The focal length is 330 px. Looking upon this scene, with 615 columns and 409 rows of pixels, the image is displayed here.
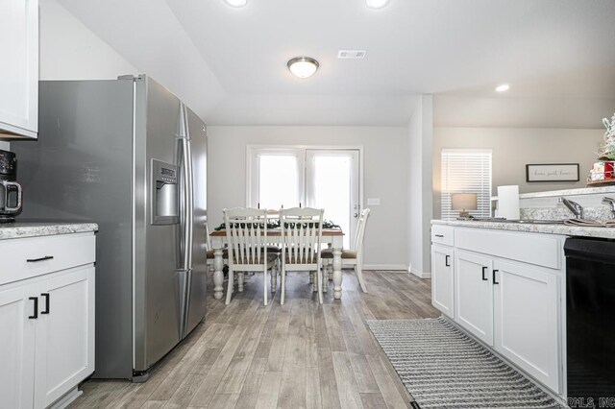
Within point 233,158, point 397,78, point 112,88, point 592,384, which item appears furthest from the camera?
point 233,158

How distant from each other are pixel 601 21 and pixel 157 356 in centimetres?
461

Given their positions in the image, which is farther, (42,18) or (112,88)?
(42,18)

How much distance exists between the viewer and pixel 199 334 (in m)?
2.54

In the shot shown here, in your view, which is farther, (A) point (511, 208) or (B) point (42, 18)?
(A) point (511, 208)

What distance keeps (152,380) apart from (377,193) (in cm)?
439

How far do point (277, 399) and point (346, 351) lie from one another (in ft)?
2.36

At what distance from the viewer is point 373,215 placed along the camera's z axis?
217 inches

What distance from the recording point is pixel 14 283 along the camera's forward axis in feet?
4.01

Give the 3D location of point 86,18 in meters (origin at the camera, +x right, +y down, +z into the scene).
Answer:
(-1.65, -1.39, 2.44)

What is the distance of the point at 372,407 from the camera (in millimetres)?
1565

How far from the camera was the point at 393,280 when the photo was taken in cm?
461

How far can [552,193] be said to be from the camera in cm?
255

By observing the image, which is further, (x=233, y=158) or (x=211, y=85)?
(x=233, y=158)

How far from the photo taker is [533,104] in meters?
5.18

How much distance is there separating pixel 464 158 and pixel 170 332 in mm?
5308

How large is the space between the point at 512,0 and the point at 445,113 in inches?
104

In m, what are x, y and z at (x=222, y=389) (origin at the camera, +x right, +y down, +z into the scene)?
(-0.45, 0.99, 1.74)

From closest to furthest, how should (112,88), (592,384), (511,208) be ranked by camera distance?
(592,384) < (112,88) < (511,208)

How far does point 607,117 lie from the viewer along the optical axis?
5367mm

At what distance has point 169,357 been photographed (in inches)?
83.7

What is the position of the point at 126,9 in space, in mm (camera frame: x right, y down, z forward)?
(-1389, -1500, 2500)

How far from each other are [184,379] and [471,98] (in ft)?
17.2
